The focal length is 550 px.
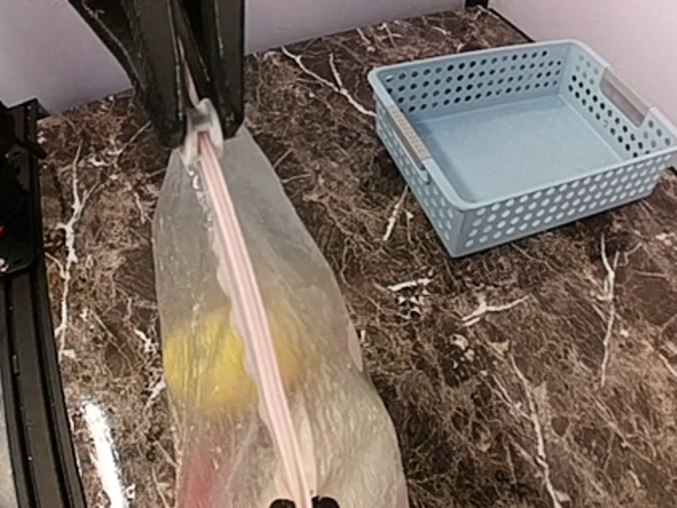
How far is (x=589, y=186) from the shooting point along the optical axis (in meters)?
0.484

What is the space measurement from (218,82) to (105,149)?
54.3 centimetres

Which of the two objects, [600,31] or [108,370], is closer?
[108,370]

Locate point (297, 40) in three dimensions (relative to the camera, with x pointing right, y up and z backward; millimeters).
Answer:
(-59, 322, -787)

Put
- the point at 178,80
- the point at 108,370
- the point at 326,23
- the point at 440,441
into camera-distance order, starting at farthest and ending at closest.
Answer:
the point at 326,23
the point at 108,370
the point at 440,441
the point at 178,80

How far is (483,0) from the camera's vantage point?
2.768ft

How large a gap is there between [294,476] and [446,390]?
359mm

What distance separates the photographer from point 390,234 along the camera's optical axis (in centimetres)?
52.4

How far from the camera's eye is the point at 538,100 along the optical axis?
0.648m

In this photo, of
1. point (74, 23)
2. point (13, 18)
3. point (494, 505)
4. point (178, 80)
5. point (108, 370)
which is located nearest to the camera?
point (178, 80)

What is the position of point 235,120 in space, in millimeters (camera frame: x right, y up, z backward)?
(-24, 32, -126)

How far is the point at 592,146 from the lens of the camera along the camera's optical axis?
601 millimetres

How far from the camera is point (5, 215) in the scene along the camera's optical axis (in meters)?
0.508

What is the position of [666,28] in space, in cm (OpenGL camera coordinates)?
(39.9, 26.7, -54.4)

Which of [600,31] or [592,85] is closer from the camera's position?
[592,85]

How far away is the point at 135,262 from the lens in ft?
1.639

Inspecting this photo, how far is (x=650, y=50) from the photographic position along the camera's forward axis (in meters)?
0.580

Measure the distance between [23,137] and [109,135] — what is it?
5.11 inches

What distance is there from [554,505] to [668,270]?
28.0cm

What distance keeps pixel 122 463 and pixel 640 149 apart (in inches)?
23.87

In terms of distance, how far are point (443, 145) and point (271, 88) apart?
0.750 ft

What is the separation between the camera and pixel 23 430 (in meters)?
0.397

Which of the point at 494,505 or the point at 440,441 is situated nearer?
the point at 494,505
